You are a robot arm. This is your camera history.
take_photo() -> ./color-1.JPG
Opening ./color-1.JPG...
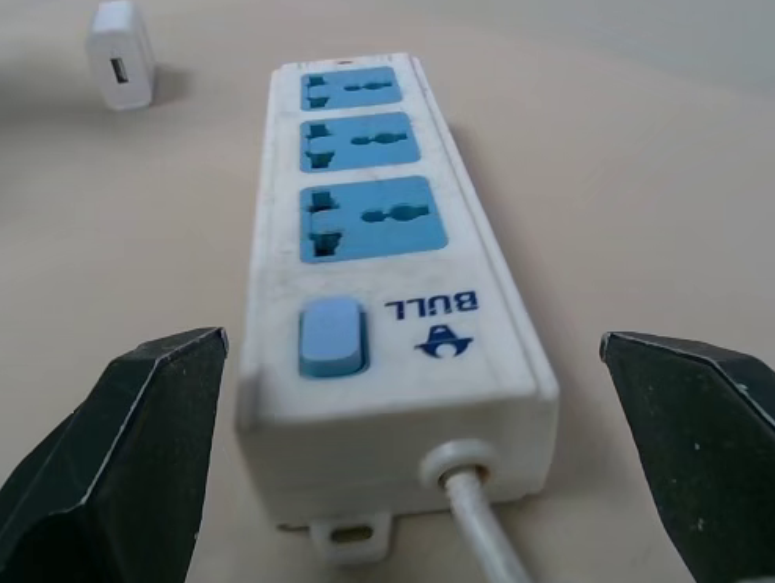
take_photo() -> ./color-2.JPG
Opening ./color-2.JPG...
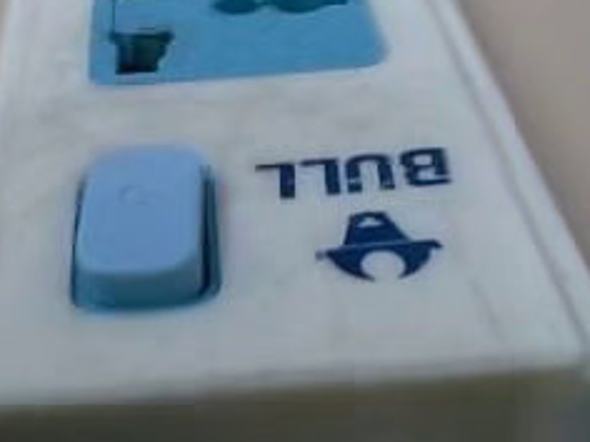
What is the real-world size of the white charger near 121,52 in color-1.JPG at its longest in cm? 5.5cm
